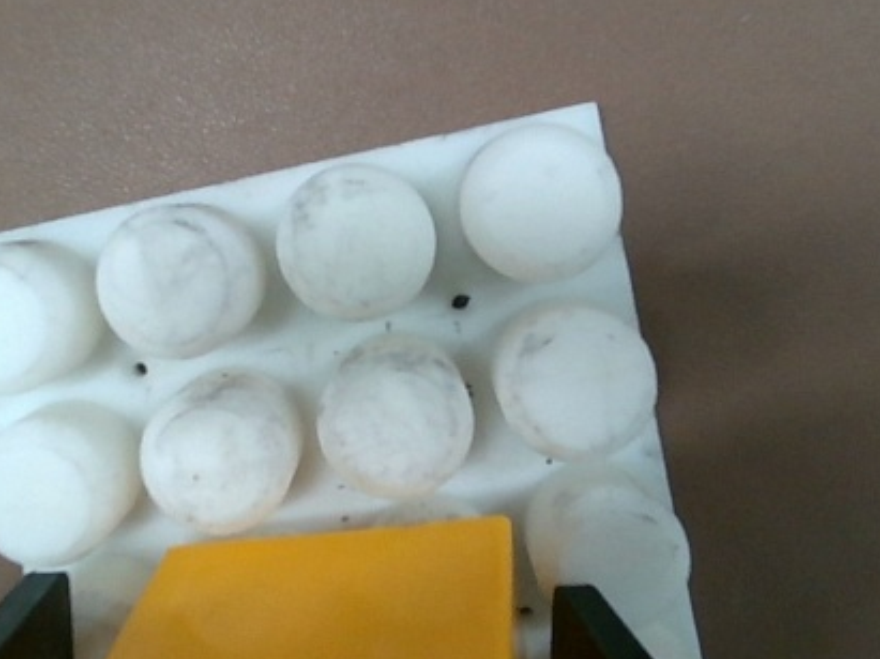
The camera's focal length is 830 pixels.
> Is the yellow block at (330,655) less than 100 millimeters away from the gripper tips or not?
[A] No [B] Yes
B
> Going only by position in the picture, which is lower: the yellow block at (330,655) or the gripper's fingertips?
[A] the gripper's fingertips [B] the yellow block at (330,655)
B
